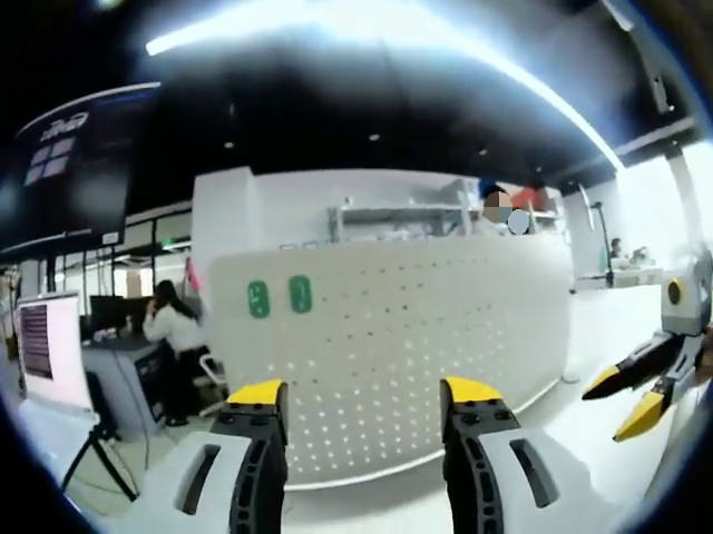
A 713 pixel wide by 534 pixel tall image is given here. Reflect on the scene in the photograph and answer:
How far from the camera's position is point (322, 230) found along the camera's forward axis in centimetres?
273.3

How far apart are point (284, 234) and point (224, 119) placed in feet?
4.87

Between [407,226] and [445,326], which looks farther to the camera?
[407,226]

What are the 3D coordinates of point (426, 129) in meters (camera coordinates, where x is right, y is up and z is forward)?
(0.750, 1.627, 2.287)

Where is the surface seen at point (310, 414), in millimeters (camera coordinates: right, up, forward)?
(-66, -187, 264)

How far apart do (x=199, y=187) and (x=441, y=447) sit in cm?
313.9

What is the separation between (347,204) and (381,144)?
0.96 metres

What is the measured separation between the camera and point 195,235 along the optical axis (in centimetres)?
220.3

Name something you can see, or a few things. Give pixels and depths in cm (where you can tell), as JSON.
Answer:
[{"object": "pegboard", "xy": [401, 335], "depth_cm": 30.0}, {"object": "dark wall screen", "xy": [74, 168]}, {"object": "seated person", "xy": [173, 335], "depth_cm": 136.9}, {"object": "tripod", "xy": [114, 471]}]

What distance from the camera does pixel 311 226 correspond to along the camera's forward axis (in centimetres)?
270.5

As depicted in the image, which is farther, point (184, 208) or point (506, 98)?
point (184, 208)

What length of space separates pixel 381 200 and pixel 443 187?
0.94 metres

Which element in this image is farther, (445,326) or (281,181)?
(281,181)

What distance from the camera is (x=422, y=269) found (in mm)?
314

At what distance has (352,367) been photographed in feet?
0.93

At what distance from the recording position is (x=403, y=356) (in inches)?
11.78

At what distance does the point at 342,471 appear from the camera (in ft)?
0.87

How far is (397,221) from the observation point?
2928 millimetres
